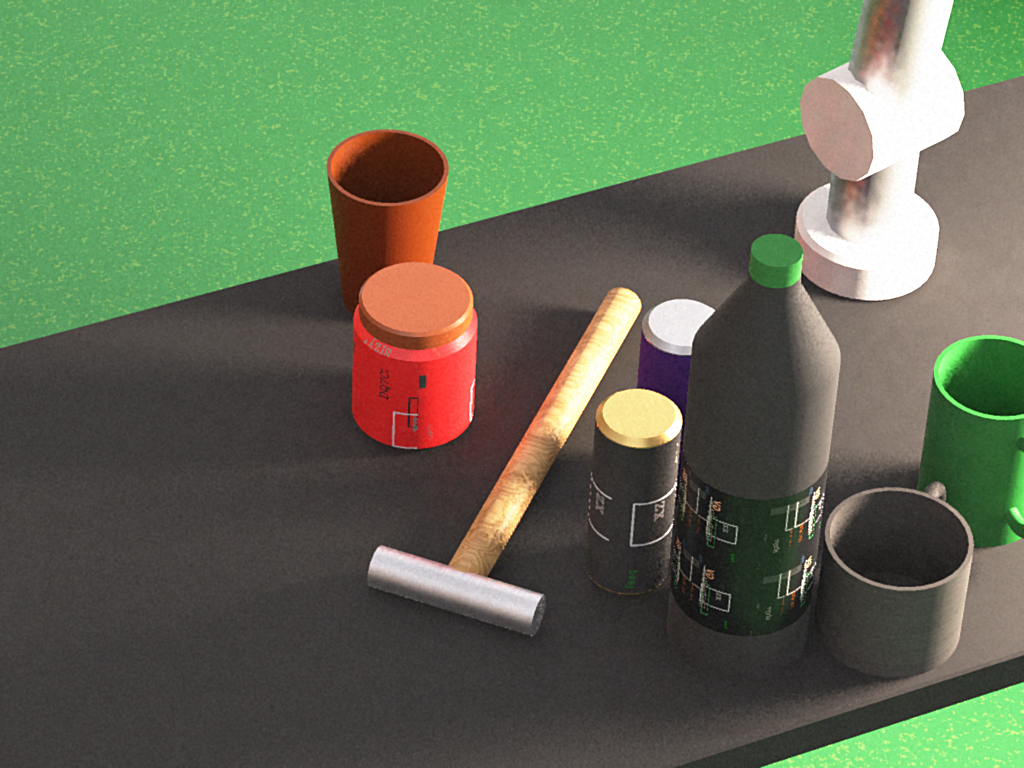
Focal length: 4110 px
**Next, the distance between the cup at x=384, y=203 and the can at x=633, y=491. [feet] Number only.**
1.0

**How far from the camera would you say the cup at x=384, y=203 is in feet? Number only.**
8.9

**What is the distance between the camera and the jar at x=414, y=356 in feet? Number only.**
8.6

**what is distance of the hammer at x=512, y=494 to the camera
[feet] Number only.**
8.6

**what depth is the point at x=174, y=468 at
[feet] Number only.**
8.7

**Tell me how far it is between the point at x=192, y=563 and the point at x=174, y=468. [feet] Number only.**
0.3

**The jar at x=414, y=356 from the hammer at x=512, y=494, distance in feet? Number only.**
0.4

